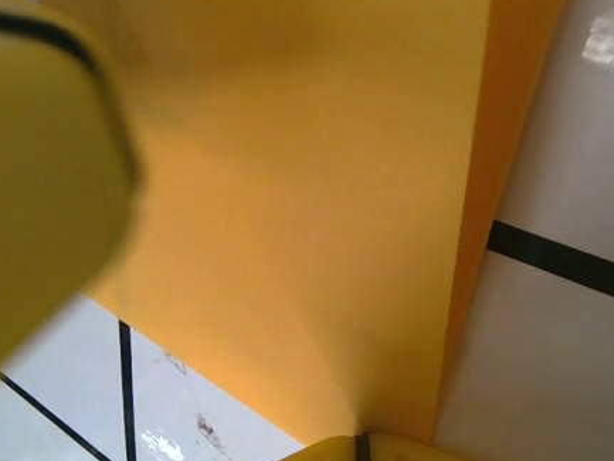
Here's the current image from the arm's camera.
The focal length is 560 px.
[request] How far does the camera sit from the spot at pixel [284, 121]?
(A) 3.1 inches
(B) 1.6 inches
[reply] A
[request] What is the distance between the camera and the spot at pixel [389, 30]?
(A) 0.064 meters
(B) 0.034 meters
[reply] A
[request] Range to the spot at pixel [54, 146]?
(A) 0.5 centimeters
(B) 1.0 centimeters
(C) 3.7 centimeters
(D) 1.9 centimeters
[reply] C
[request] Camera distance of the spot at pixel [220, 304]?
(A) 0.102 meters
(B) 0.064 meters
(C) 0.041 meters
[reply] A
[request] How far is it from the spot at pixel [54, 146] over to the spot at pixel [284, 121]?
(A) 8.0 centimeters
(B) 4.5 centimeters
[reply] B
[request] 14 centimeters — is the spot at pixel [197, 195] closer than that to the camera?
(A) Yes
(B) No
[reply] A
